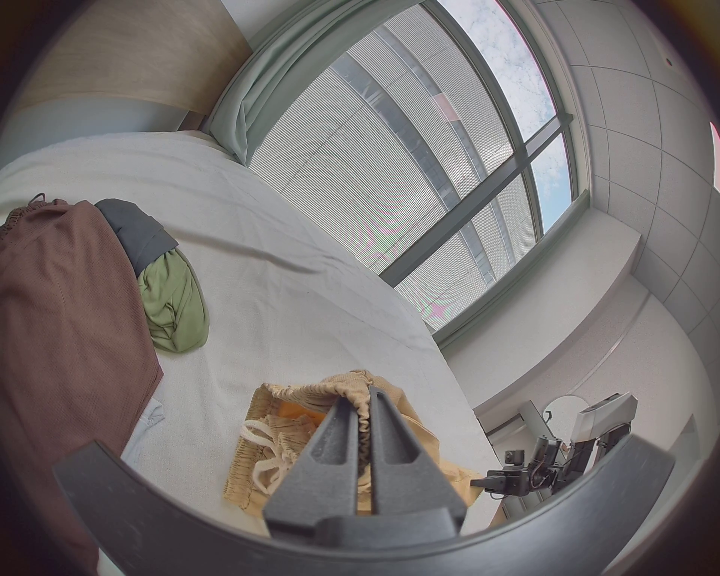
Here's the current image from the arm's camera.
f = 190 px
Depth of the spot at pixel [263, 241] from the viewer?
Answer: 50.5 cm from the camera.
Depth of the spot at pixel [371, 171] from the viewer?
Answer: 107.9 cm from the camera.
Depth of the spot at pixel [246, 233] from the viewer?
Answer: 45.9 cm from the camera.
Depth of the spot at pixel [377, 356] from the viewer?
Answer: 56.6 cm from the camera.
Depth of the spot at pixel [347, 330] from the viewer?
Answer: 54.0 cm from the camera.
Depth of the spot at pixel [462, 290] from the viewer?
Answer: 177.9 cm from the camera.
